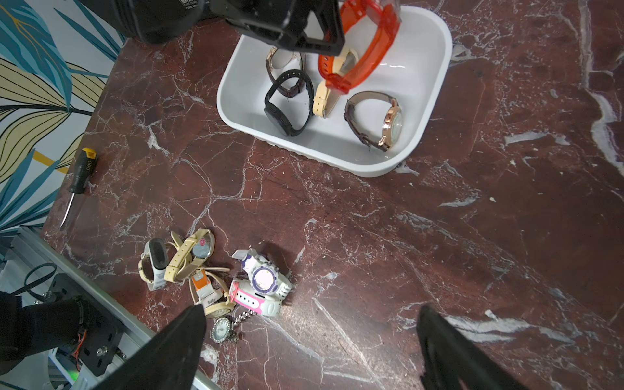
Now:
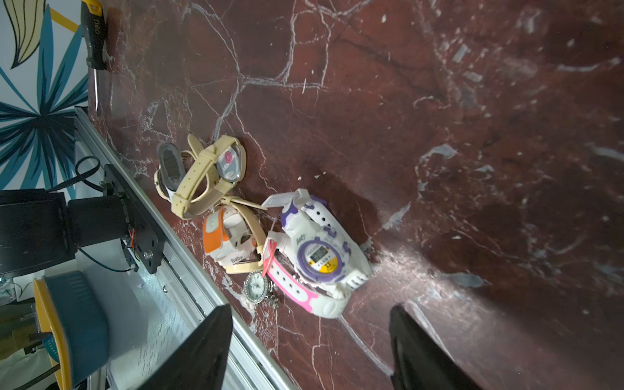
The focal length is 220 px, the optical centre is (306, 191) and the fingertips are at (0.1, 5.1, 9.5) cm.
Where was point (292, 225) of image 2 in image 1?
[249, 265]
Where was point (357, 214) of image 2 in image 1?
[282, 258]
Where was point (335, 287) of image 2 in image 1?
[273, 295]
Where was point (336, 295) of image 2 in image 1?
[274, 299]
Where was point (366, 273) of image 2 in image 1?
[289, 287]
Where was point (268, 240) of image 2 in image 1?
[233, 282]
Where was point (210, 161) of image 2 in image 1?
[193, 243]
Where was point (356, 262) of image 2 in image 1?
[282, 279]
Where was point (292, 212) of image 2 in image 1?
[248, 258]
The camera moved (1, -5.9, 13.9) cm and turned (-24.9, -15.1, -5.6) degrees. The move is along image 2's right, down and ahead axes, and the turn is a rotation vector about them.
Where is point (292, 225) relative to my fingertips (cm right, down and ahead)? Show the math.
In image 1: (249, 265)
Lens distortion: small, but non-square pixels can throw off triangulation
Estimated depth ≈ 13.0 cm
Right of the camera = (x − centre x) × depth ÷ focal length = (292 − 306) × 13.0 ÷ 220 = -0.8 cm
Down from the camera = (y − centre y) × depth ÷ focal length = (225 − 191) × 13.0 ÷ 220 = 2.0 cm
Offset = (right, down, depth) − fingertips = (-0.8, 2.0, 13.0) − (0.1, 5.1, 9.5) = (-0.9, -3.1, 3.5) cm
Would closing now pinch that exact spot? no
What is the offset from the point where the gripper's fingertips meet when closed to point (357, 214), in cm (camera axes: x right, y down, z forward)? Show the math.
In image 1: (282, 258)
Lens distortion: small, but non-square pixels can throw off triangulation
Estimated depth ≈ 14.4 cm
Right of the camera = (x − centre x) × depth ÷ focal length = (357 − 306) × 14.4 ÷ 220 = 3.3 cm
Down from the camera = (y − centre y) × depth ÷ focal length = (214 − 191) × 14.4 ÷ 220 = 1.5 cm
Offset = (right, down, depth) − fingertips = (3.3, 1.5, 14.4) − (0.1, 5.1, 9.5) = (3.2, -3.6, 4.9) cm
Would closing now pinch that exact spot? no
